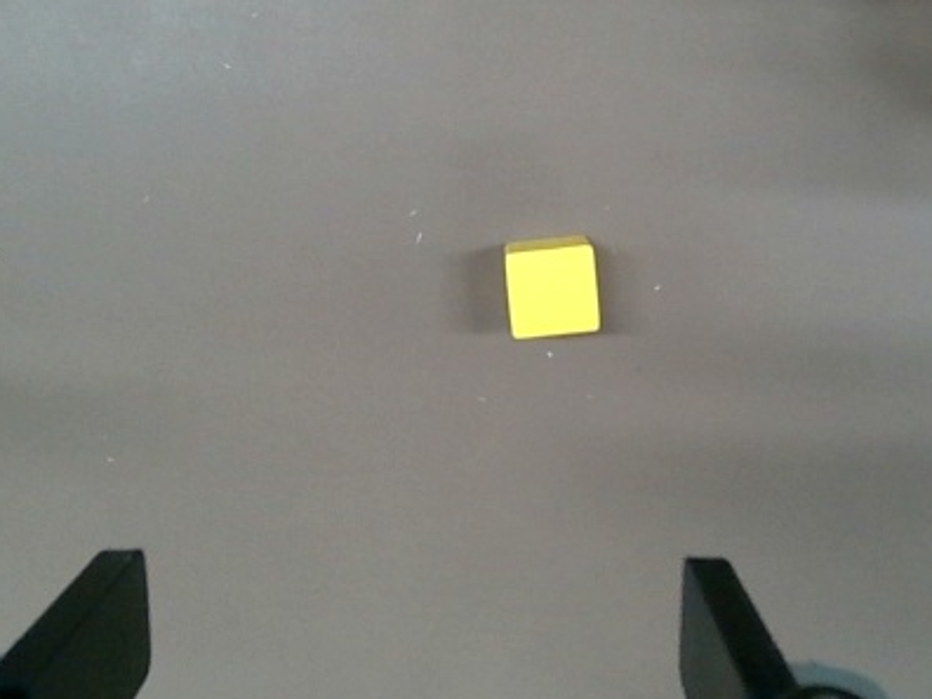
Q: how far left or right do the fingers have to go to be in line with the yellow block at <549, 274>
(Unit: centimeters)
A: right 5.1 centimeters
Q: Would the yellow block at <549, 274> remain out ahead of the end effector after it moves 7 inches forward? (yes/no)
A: yes
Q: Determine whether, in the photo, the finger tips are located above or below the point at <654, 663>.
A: above
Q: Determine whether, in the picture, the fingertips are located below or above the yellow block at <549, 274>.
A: below
